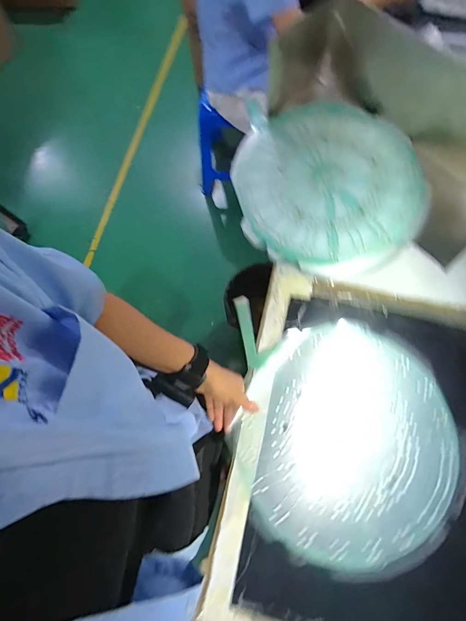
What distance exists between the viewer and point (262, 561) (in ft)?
1.534

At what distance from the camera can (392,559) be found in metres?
0.457

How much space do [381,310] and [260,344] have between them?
0.225 m

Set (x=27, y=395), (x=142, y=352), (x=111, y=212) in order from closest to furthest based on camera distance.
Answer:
(x=27, y=395) < (x=142, y=352) < (x=111, y=212)

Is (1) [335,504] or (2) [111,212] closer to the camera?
(1) [335,504]

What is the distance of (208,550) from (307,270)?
0.478 m

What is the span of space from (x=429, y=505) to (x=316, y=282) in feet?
1.271

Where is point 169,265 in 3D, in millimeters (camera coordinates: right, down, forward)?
(-315, -223, 1556)

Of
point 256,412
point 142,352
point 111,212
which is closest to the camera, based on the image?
point 142,352

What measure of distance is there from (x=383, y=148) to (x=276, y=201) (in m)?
0.238

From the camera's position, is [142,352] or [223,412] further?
[223,412]

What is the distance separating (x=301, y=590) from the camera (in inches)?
17.90

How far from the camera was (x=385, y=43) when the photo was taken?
0.572m

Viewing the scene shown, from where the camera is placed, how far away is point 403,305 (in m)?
0.559

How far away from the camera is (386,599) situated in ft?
1.466

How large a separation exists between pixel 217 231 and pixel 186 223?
17.3 cm

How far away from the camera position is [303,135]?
0.630 m

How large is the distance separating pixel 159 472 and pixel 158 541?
0.174 meters

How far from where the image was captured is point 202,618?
0.448 m

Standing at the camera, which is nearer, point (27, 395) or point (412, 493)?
point (27, 395)

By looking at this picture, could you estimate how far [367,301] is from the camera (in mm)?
567

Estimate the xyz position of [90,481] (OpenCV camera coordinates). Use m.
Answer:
(-0.089, 0.106, 0.195)

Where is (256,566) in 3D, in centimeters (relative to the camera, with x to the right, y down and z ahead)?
(3.5, 37.9, 46.5)
